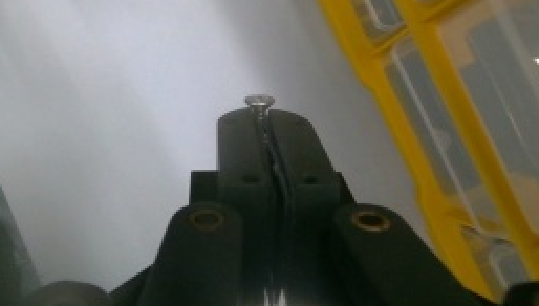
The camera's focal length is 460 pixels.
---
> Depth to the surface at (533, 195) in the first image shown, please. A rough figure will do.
It's roughly 0.22m from the lens.
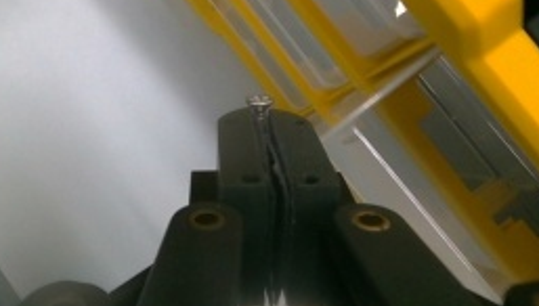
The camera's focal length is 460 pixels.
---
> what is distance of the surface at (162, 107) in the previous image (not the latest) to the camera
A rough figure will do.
The depth is 0.34m.
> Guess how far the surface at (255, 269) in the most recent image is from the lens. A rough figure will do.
0.08m from the camera.
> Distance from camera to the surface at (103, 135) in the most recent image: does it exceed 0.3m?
Yes
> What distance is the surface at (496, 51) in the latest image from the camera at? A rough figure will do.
Approximately 0.12m.
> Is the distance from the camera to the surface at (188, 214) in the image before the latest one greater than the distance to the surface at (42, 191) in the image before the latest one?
No
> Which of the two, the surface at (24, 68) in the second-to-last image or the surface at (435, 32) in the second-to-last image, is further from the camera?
The surface at (24, 68) in the second-to-last image is the more distant one.
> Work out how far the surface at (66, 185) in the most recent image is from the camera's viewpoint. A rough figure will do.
Its depth is about 0.40m.
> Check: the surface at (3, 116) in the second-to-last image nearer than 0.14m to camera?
No
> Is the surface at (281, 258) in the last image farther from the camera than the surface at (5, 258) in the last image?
No
